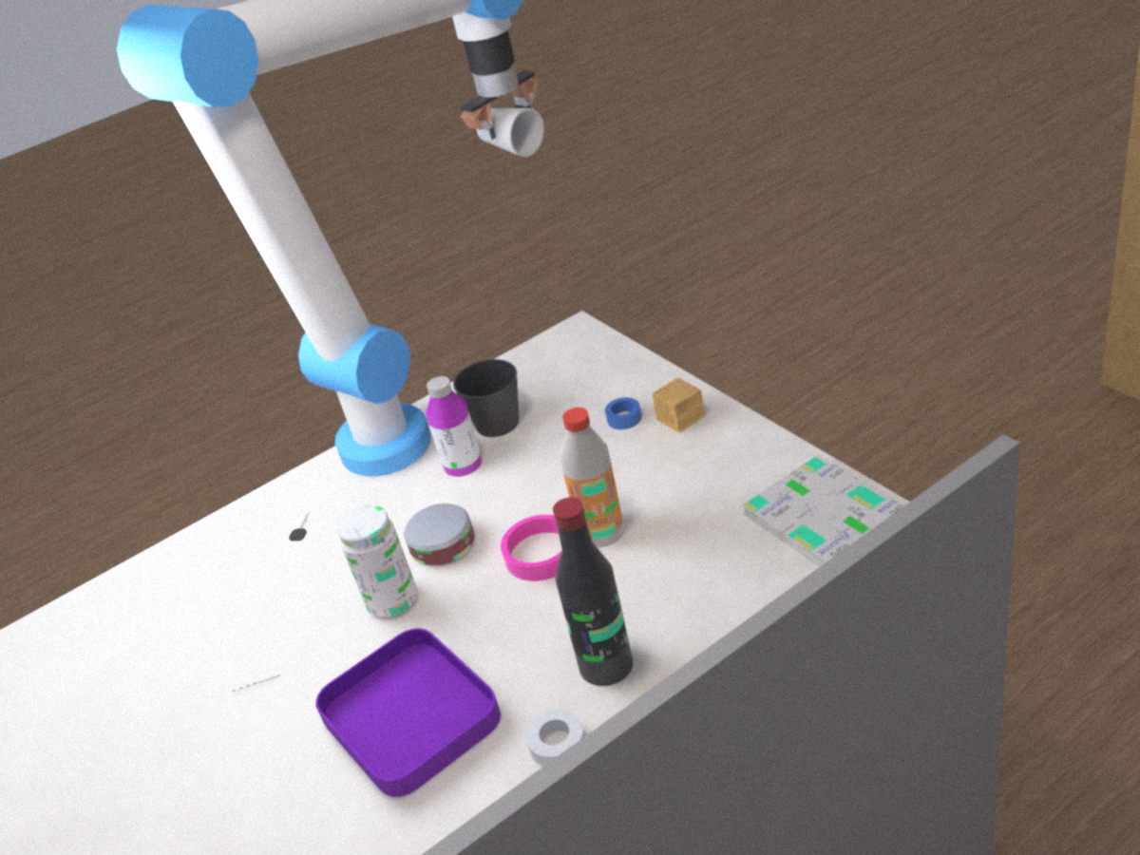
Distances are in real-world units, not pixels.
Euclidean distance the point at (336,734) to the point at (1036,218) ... 8.9 ft
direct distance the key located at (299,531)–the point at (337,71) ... 13.8 ft
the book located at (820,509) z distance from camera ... 4.5 ft
